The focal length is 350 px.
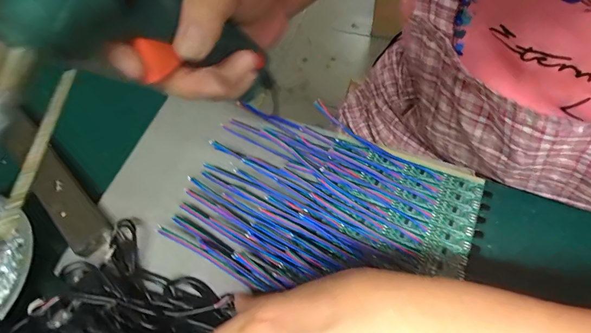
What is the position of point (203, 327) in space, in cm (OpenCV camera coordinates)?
(-6.3, 11.0, 23.7)

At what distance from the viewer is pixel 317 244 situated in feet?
0.91

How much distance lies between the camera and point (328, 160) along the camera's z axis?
1.018 ft

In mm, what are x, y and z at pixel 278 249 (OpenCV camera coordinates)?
(-14, 66, 276)

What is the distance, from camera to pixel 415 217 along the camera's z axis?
11.15 inches

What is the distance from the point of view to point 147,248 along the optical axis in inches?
11.42

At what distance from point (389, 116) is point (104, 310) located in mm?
322

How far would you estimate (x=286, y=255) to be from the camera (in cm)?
27.4

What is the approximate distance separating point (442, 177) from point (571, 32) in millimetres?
142

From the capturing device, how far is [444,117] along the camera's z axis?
10.68 inches

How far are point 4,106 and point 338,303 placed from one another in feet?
0.56

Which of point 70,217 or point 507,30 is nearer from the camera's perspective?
point 507,30

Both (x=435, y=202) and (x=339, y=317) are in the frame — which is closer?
(x=339, y=317)

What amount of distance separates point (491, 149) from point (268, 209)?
17.6cm

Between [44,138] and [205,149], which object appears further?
[205,149]

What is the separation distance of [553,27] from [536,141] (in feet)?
0.21

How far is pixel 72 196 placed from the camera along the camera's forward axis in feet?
0.98

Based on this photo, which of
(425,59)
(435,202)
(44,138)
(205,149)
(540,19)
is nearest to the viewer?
(44,138)

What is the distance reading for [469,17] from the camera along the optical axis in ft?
0.74

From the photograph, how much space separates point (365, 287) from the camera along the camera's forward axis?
183 millimetres

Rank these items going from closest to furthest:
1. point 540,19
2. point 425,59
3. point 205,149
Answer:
point 540,19
point 425,59
point 205,149

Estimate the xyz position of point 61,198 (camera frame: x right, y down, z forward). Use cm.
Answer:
(-19.9, 2.7, 29.6)

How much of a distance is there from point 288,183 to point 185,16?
0.16 metres
